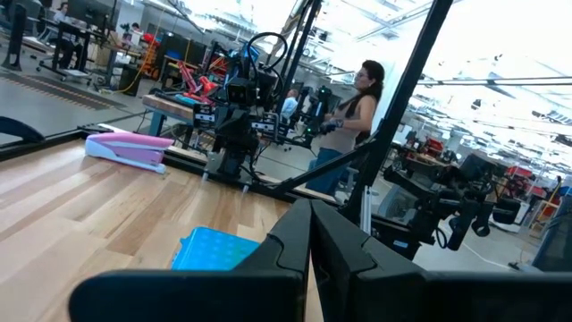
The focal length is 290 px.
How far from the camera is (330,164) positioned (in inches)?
31.38

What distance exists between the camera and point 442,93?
14.822 ft

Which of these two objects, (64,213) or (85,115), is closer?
(64,213)

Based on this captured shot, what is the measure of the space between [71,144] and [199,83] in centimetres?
181.6

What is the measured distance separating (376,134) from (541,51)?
4.776 meters

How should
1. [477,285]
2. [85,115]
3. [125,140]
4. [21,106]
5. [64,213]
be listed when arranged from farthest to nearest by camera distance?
[85,115] → [21,106] → [125,140] → [64,213] → [477,285]

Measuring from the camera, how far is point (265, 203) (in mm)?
747

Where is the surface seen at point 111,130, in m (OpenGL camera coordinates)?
(-0.481, 0.092, -0.781)

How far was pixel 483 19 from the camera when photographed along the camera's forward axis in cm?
399.4

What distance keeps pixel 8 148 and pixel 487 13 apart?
5.103 m

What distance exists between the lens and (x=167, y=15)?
4.274 m

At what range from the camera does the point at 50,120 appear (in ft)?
9.756

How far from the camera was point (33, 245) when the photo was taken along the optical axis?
1.133 feet

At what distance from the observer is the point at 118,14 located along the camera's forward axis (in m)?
4.240

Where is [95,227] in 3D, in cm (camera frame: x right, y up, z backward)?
(-28.1, -9.3, -41.7)

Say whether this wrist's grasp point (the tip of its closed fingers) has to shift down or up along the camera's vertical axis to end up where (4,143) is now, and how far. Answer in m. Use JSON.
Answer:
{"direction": "up", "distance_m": 0.057}

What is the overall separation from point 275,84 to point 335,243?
2.018 feet

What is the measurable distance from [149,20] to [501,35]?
5090mm

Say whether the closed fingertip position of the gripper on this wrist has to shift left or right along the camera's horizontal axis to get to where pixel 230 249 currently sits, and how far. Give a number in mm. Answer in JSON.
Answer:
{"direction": "left", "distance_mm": 82}

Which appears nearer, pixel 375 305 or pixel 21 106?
pixel 375 305

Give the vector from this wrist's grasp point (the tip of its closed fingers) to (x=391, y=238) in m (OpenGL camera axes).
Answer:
(0.300, -0.203, -0.753)

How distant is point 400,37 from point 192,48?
323.7 cm

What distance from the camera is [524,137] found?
422.0cm

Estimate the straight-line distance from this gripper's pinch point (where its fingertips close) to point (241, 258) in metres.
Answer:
0.264

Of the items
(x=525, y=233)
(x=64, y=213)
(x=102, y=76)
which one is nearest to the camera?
(x=64, y=213)

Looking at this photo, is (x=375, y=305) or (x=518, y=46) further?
(x=518, y=46)

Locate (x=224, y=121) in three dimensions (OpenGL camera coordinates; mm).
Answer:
(-142, 96, -649)
